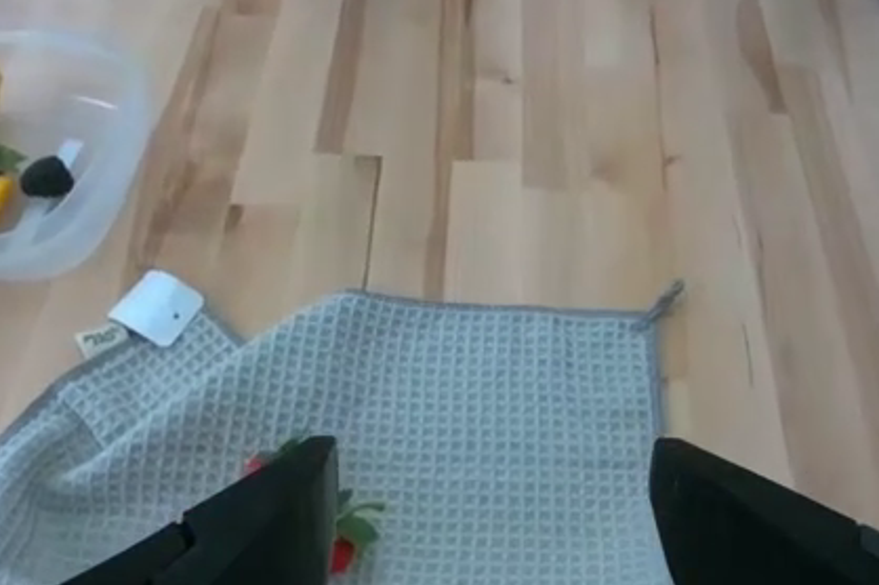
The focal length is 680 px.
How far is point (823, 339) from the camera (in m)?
0.369
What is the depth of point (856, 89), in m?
0.460
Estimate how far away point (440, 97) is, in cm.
44.8
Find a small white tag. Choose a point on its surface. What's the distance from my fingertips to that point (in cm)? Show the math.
Where the fingertips would meet: pixel (498, 466), depth: about 11.0 cm
Small white tag: pixel (160, 306), depth: about 36.0 cm
Ahead = object depth - fingertip depth = 36.0 - 11.0 = 25.0 cm
Right of the fingertips: about -15.5 cm
Down from the fingertips: about -4.1 cm
Total distance = sqrt(ahead^2 + right^2 + down^2) = sqrt(25.0^2 + (-15.5)^2 + (-4.1)^2) = 29.7 cm
